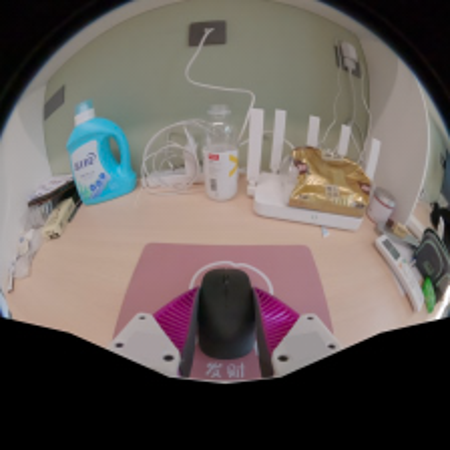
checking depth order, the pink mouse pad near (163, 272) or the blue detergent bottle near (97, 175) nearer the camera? pink mouse pad
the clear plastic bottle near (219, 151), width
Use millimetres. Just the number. 61
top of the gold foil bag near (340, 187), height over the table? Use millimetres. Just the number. 120
